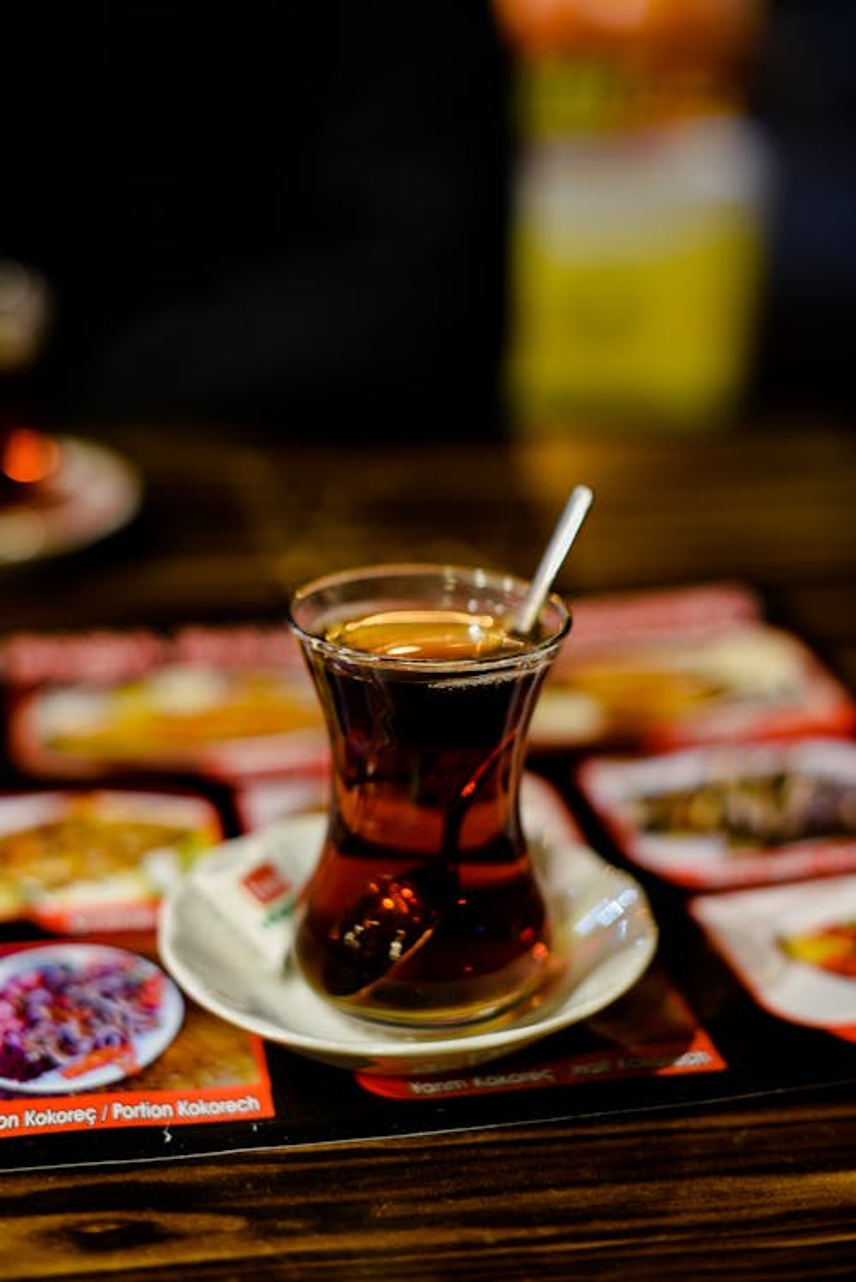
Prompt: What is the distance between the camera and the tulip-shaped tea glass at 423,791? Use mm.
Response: 496 mm

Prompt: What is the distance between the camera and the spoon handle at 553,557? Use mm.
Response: 497 mm

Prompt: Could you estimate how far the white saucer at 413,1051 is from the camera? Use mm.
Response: 470 mm

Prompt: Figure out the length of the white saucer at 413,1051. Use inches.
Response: 4.0 in

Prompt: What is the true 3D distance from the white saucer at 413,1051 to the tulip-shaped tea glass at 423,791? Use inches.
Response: 2.2 in

